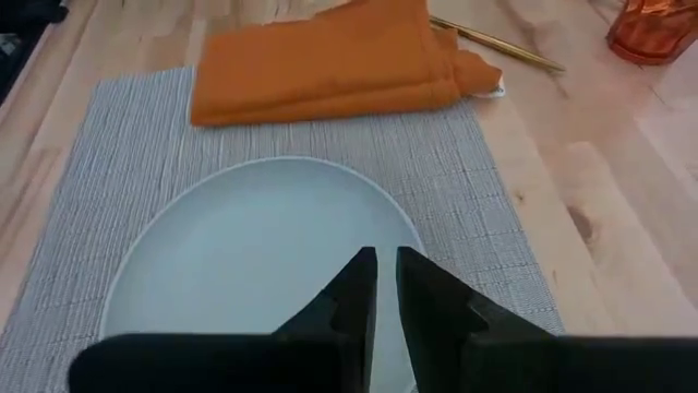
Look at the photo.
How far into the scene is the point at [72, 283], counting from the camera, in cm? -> Its depth is about 25.1 cm.
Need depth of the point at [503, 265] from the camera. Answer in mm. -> Close to 235 mm.
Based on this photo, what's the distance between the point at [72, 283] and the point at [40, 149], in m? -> Close to 0.153 m.
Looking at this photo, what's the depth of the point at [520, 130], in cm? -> It's 29.3 cm away.
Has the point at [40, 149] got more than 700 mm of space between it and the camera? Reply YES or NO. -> NO.
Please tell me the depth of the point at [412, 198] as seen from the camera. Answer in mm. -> Roughly 267 mm.
